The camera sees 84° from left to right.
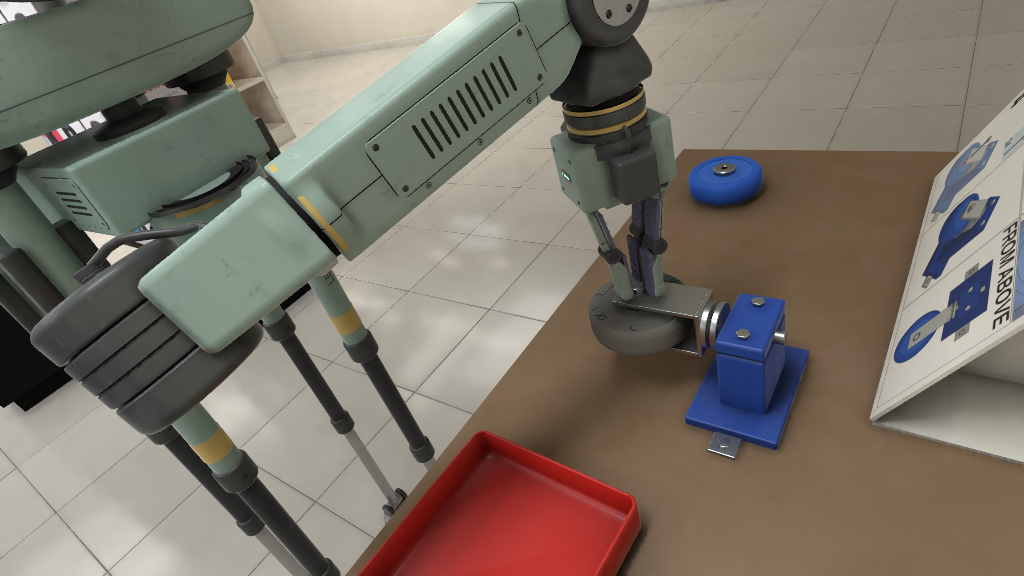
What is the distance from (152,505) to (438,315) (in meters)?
1.13

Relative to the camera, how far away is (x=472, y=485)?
1.742 feet

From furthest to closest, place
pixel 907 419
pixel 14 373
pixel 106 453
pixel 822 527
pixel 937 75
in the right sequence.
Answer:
pixel 937 75 > pixel 14 373 > pixel 106 453 > pixel 907 419 > pixel 822 527

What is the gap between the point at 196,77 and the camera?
706 mm

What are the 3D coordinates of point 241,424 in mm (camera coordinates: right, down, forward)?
(-972, 490, 2035)

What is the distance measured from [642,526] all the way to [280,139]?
5110 mm

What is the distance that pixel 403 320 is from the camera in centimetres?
229.0

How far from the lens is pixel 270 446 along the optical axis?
1.90 meters

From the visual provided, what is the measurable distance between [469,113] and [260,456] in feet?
6.07

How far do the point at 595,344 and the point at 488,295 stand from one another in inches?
64.52

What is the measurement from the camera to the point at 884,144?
2392mm

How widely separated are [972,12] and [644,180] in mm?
4104

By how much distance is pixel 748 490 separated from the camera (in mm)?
461

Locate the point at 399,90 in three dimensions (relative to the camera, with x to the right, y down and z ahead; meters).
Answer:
(-0.065, -0.114, 0.326)

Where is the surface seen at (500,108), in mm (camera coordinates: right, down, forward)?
(-7, -114, 361)

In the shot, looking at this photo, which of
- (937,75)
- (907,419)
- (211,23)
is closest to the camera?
(907,419)

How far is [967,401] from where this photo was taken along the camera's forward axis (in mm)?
469

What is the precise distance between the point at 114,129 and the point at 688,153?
31.78 inches

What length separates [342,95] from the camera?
19.173ft

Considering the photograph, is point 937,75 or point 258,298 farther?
point 937,75

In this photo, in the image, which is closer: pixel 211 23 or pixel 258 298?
pixel 258 298

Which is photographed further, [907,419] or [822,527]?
[907,419]

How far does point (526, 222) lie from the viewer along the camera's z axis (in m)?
2.67
